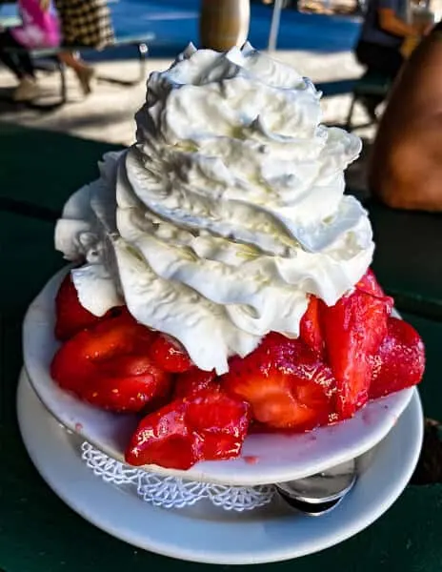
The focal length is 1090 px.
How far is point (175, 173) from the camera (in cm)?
40.4
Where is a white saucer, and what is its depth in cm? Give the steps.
Position in the image: (209, 520)
Opposite edges: (43, 477), (389, 505)
Size in the image = √((389 − 43)² + (505 − 477)²) = 347 px
Real size ≈ 12.7 cm
Depth = focal length × real size ÷ size in the image = 1090 × 12.7 ÷ 347 = 39.9 cm
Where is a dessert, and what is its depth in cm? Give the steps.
Position in the image: (226, 268)
Opposite edges: (226, 53), (226, 457)
Size in the image = 457 − 53 = 404 px
Real size ≈ 14.9 cm
Depth = focal length × real size ÷ size in the image = 1090 × 14.9 ÷ 404 = 40.2 cm
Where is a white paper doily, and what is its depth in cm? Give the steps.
Position in the image: (174, 485)
Opposite edges: (81, 457), (268, 502)
Size in the image = √((268 − 81)² + (502 − 457)²) = 192 px
Real size ≈ 7.3 cm
Depth = focal length × real size ÷ size in the image = 1090 × 7.3 ÷ 192 = 41.4 cm
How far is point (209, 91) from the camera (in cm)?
40.1
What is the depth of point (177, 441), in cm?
38.3
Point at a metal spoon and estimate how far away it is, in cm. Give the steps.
Position in the image: (319, 489)
Opposite edges: (286, 501), (355, 476)
Size in the image = √((355 − 286)² + (501 − 476)²) = 73 px
Real size ≈ 2.8 cm
Depth = focal length × real size ÷ size in the image = 1090 × 2.8 ÷ 73 = 41.8 cm
